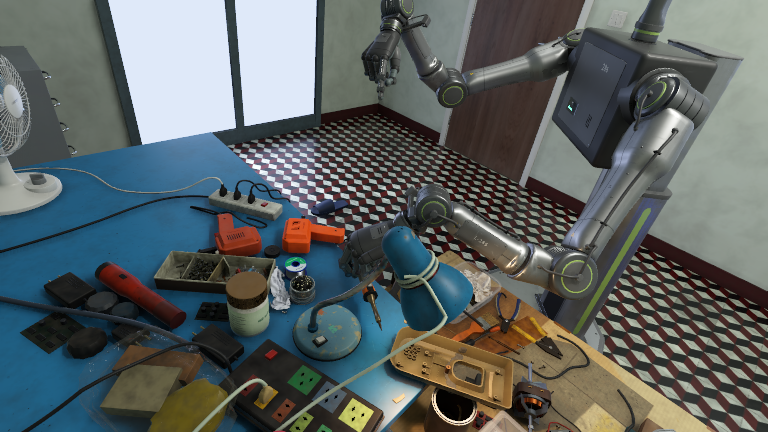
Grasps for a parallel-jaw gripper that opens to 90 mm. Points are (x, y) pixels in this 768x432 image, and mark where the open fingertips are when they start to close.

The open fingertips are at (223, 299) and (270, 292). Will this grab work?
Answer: Yes

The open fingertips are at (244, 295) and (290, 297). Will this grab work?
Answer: No

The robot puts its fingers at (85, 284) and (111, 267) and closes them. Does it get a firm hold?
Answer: No

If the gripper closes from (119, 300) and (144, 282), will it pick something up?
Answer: Yes

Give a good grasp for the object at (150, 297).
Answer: [[124, 309], [157, 291]]

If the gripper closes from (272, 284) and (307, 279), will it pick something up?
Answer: No

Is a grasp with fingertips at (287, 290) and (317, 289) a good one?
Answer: Yes

